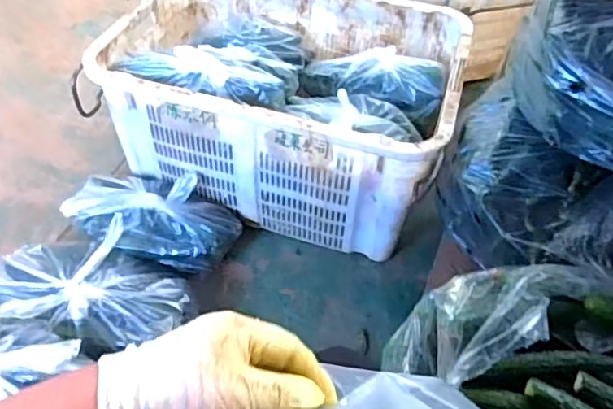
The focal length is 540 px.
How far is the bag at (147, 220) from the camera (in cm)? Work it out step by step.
Opposite edges: (83, 185), (236, 239)
Real size ≈ 32.4 cm
Apparent size = sqrt((236 - 83)^2 + (239 - 185)^2) = 162 px
Depth = focal length * real size / apparent size = 540 * 32.4 / 162 = 108.0 cm
